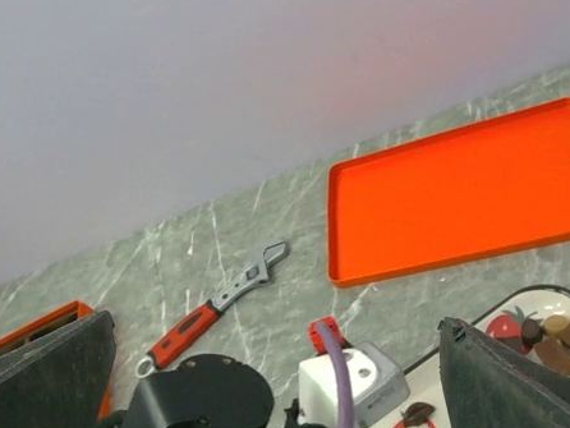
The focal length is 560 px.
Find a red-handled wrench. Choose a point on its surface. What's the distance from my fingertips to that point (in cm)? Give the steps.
Where the fingertips would meet: at (271, 328), depth ≈ 14.9 cm
Red-handled wrench: at (193, 325), depth ≈ 71.1 cm
Forward = object depth - fingertip depth = 71.1 - 14.9 = 56.2 cm
Right of the fingertips ≈ -12.1 cm
Down from the fingertips ≈ 6.7 cm
Total distance = √(forward² + right² + down²) = √(56.2² + (-12.1)² + 6.7²) = 57.9 cm
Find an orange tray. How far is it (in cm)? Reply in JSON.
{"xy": [491, 189], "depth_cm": 65.1}
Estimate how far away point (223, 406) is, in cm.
27.8
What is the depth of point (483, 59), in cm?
71.4
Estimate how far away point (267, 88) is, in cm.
73.3
